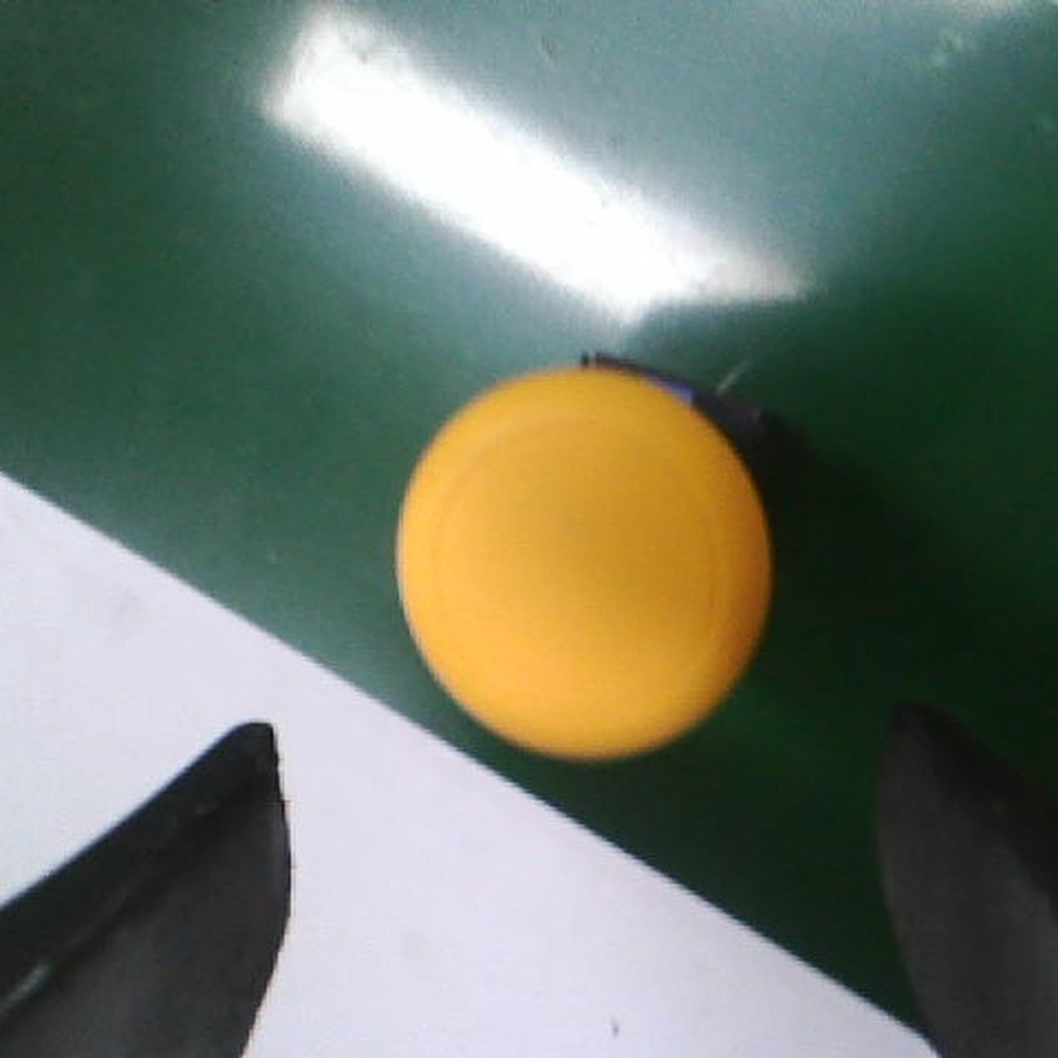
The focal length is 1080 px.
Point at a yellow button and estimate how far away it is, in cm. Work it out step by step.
Position in the image: (587, 541)
Endpoints: (447, 425), (721, 699)
Span in pixels = sqrt((721 - 447)^2 + (699 - 425)^2) = 387 px
Physical span: about 4.1 cm
Distance from the camera = focal length * physical span / span in pixels = 1080 * 4.1 / 387 = 11.4 cm
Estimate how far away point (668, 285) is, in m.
0.177
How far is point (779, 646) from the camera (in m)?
0.183
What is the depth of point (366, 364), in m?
0.187
